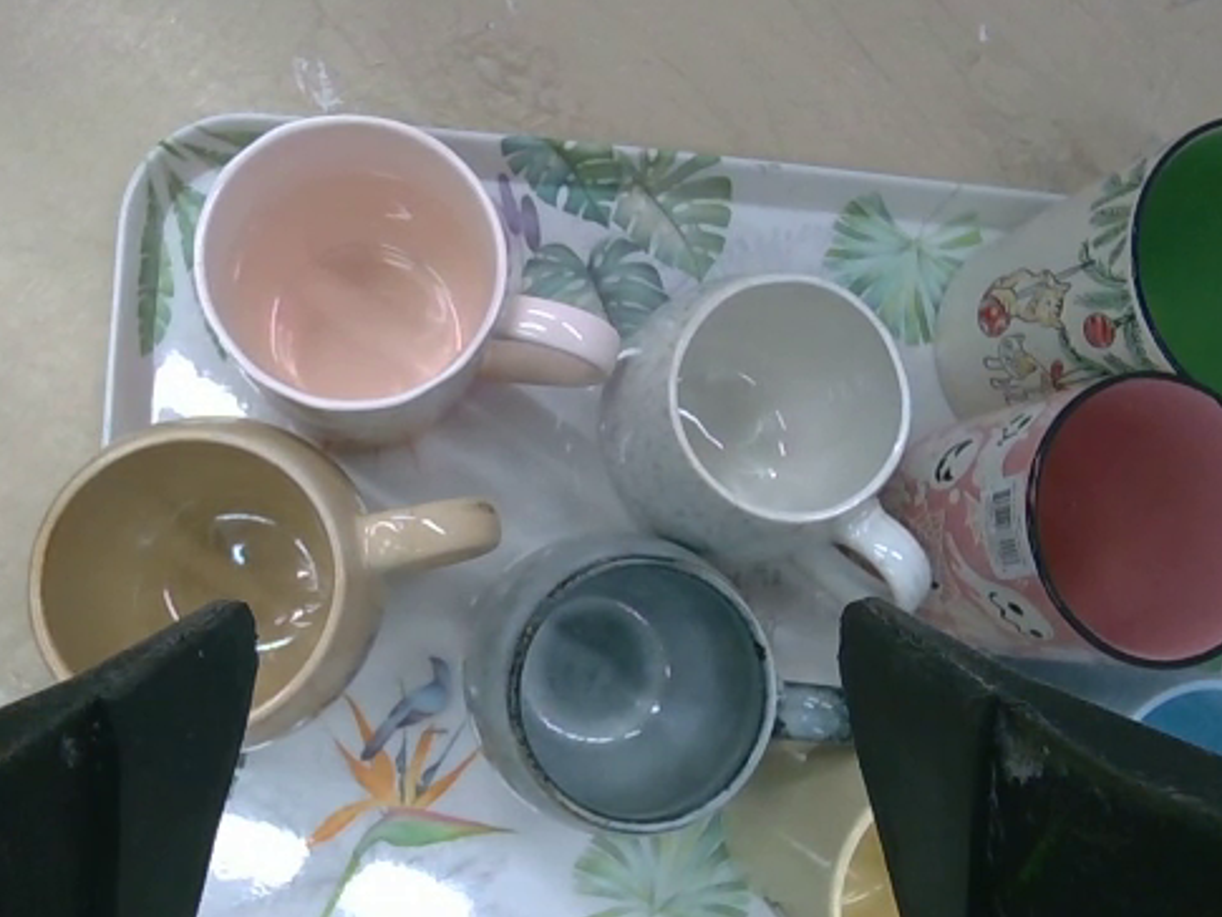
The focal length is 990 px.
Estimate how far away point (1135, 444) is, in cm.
31.9
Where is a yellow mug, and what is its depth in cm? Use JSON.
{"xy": [192, 512], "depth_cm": 32.3}
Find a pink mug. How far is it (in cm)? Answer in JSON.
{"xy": [1104, 522], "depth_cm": 35.2}
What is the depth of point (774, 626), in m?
0.384
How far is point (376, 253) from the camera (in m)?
0.349
